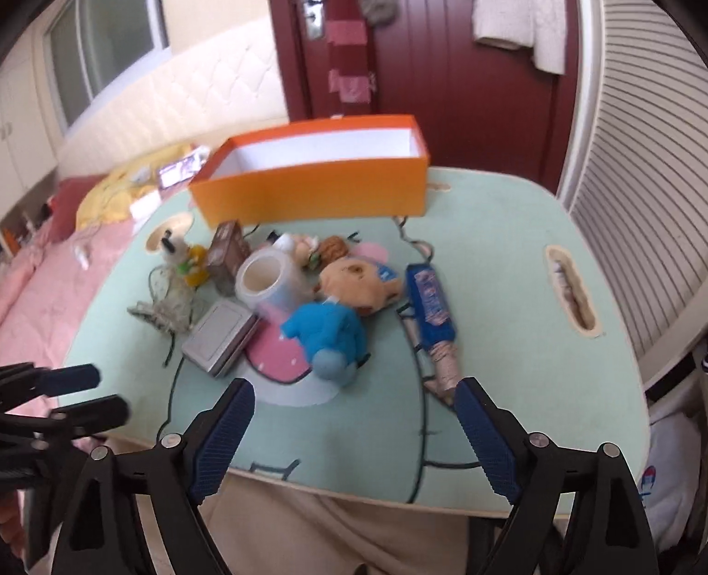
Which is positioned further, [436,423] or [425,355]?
[425,355]

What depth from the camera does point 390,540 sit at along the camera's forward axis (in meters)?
0.112

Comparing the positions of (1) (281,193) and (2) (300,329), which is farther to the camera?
(1) (281,193)

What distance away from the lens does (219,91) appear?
0.676m

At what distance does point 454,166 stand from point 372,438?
77.6 cm

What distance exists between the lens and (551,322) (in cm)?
18.5

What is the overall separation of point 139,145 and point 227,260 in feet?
3.975

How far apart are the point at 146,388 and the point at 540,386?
29.6 centimetres

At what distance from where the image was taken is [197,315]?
220 millimetres

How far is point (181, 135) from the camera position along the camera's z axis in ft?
2.663

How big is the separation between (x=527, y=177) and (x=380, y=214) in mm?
676

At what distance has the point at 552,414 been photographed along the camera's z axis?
0.458ft

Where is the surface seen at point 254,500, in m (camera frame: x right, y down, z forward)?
(-0.060, 0.126, 0.128)

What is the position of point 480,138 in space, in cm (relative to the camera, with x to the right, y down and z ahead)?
(34.0, -40.8, 64.7)

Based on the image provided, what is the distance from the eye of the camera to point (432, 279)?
0.192m

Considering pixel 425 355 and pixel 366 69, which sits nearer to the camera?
pixel 425 355

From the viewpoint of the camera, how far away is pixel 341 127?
1.015 feet

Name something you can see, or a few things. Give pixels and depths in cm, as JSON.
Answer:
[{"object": "blue folded umbrella", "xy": [432, 308], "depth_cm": 17.6}]
